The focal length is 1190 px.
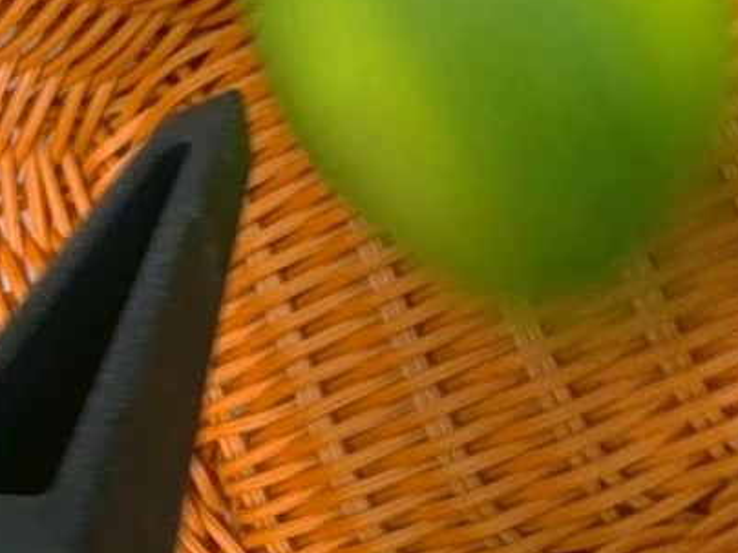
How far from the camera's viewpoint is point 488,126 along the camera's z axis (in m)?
0.155

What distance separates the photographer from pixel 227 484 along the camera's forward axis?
24.4 centimetres

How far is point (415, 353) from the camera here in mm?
222

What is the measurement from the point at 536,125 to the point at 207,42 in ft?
0.329

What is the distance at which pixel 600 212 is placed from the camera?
0.532 feet

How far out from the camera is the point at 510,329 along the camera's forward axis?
8.41 inches

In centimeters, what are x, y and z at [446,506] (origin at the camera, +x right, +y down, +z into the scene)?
(1.5, 4.2, 22.4)

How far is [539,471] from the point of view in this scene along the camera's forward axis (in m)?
0.215

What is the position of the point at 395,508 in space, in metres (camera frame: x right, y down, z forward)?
(0.006, 0.043, 0.228)

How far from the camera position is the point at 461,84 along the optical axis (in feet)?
0.505

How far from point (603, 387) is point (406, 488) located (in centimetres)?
4.4

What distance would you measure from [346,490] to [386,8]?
109mm

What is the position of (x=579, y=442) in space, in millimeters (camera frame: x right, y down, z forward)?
(38, 29, 211)

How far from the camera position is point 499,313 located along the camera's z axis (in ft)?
0.702

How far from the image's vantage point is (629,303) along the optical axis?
203 mm
